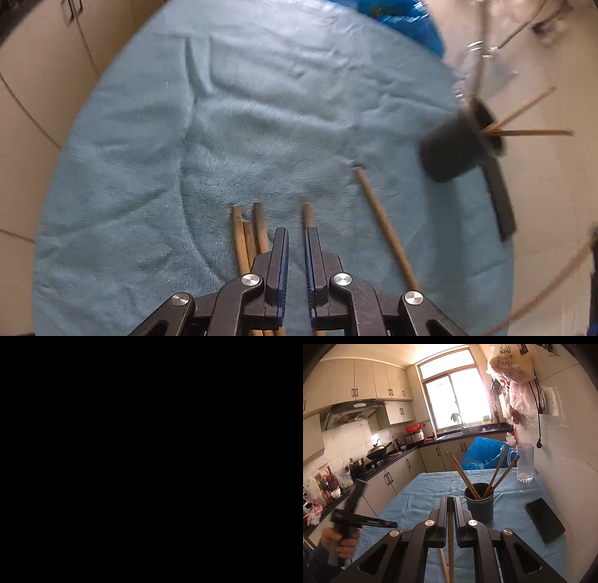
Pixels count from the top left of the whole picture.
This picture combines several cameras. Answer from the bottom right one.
depth reading for the cup at pixel (479, 506):
10.4 inches
nearest to cam (the blue plastic bag at pixel (483, 452)|the point at (386, 415)):
the blue plastic bag at pixel (483, 452)
real distance the cup at pixel (479, 506) to the blue plastic bag at pixel (483, 452):
25.1 inches
the point at (529, 465) camera depth:
14.6 inches
nearest pick (the point at (534, 492), the point at (362, 413)):
the point at (534, 492)
nearer the camera, the point at (396, 488) or the point at (498, 509):
the point at (498, 509)
